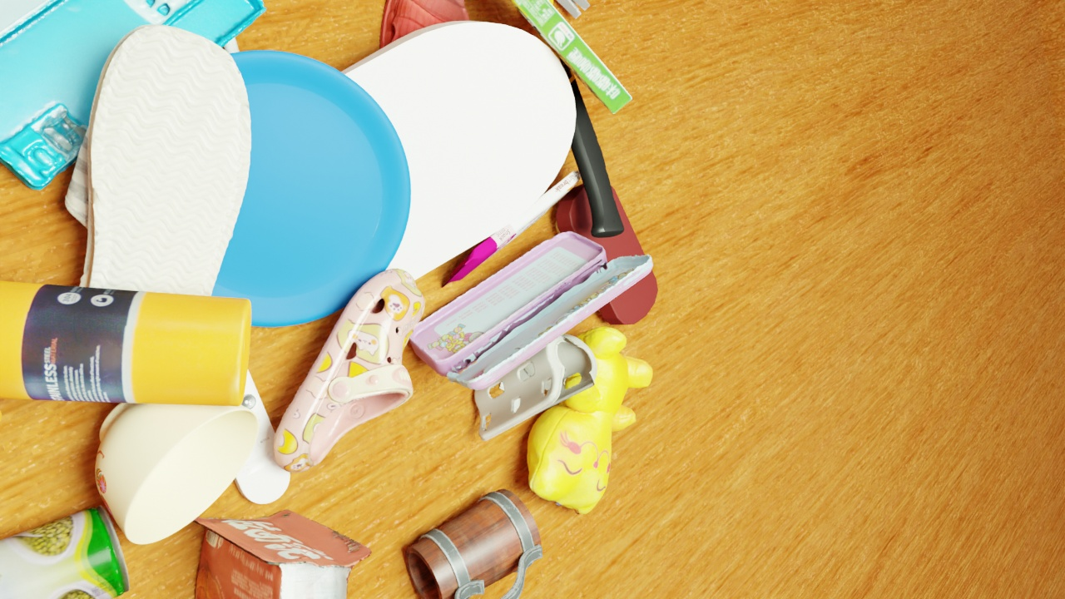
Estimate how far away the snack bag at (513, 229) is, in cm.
79.3
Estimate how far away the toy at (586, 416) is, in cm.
83.0
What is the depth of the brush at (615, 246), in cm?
88.7
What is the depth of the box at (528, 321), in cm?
72.4
